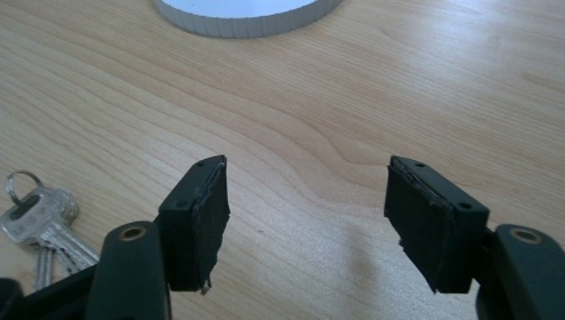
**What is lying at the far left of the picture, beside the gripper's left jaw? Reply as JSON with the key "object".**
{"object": "keys"}

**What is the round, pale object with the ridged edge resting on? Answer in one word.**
Table

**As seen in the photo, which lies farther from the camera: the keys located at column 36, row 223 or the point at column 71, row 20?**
The point at column 71, row 20.

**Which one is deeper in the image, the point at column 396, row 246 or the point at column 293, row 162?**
The point at column 293, row 162.

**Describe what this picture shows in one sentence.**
Two black gripper jaws are held open over a light wooden table, with a bunch of keys on the left and part of a round, pale object with a ridged grey edge at the top.

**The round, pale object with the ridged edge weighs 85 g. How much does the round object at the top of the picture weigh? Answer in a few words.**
85 g

